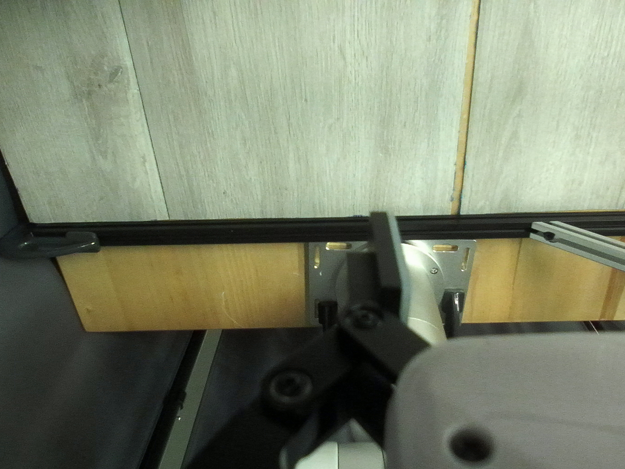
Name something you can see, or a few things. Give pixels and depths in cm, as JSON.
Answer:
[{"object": "clamp", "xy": [63, 245], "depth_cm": 50.8}]

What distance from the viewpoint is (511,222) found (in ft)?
1.590

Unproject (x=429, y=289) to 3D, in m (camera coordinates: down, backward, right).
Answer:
(0.055, -0.462, 0.117)

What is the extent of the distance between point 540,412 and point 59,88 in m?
0.505

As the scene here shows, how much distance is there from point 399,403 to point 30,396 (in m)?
0.549

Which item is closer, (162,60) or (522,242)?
(162,60)

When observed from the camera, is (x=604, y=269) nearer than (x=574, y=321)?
Yes

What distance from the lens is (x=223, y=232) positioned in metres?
0.512

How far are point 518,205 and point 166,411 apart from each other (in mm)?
569

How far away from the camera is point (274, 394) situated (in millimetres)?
93

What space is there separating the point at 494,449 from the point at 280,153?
1.409 ft

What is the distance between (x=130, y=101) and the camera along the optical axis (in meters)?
0.459

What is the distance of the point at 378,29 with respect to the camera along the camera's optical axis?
41.1cm

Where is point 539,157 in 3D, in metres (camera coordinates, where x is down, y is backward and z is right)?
(-0.077, -0.459, 0.228)

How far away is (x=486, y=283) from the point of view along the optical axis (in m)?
0.538

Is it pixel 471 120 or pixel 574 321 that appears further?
pixel 574 321

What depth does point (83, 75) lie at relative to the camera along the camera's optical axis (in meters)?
0.450

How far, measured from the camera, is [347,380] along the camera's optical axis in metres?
0.099
